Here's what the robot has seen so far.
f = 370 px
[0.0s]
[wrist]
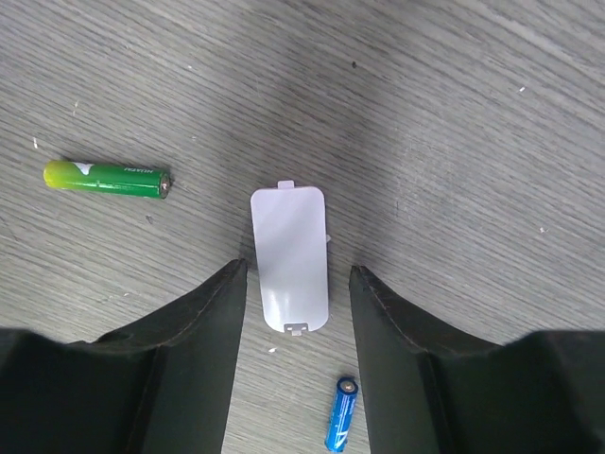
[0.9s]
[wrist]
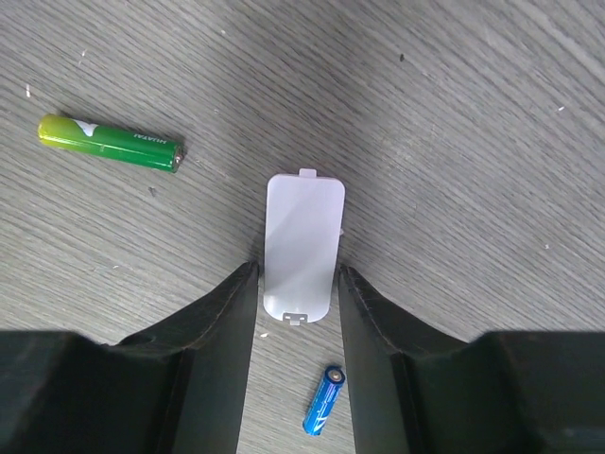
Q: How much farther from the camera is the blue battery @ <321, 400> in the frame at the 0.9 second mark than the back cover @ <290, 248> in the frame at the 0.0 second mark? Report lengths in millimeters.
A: 30 mm
